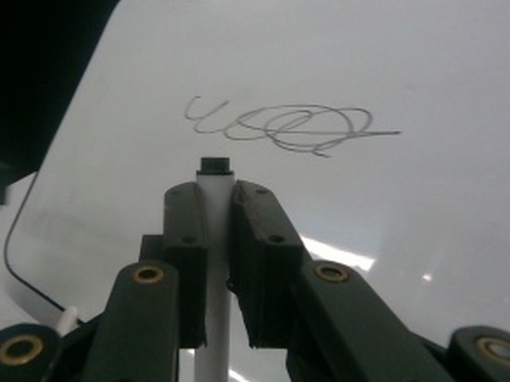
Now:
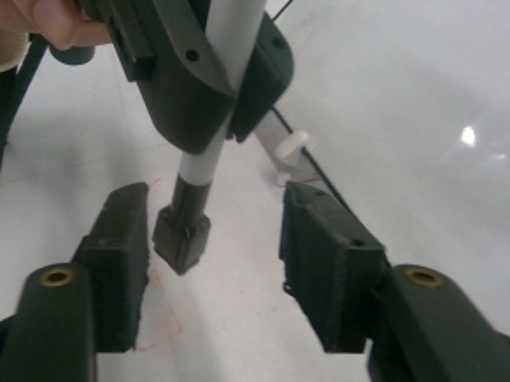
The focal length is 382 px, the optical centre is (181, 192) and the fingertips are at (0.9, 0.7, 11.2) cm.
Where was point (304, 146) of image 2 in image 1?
[77, 318]
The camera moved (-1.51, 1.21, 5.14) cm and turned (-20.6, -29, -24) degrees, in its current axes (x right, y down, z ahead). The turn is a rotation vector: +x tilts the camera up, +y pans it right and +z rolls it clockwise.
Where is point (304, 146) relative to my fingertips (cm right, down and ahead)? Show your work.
In image 1: (77, 318)
Lens distortion: small
Without the rotation = (77, 318) rotated by (20.6, 29, 24) degrees = (260, 166)
Shift in x = 260 - 304 = -44 px
Pixels from centre = 260 - 181 = 79 px
Depth = (focal length * move right - pixels from centre * move ahead) / shift = (382 * (-1.51) - 79 * 5.14) / (-44) = (-576.82 - 406.06) / (-44) = -982.88 / (-44) = 22.3 cm
Right of the camera = (x - centre x) * depth / focal length = (304 - 181) * 22.3 / 382 = 7.2 cm
Down from the camera = (y - centre y) * depth / focal length = (146 - 192) * 22.3 / 382 = -2.7 cm
From the fingertips = (right, down, depth) - fingertips = (7.2, -2.7, 22.3) - (0.9, 0.7, 11.2) = (6.3, -3.4, 11.1) cm
Would the fingertips close on that exact spot? no
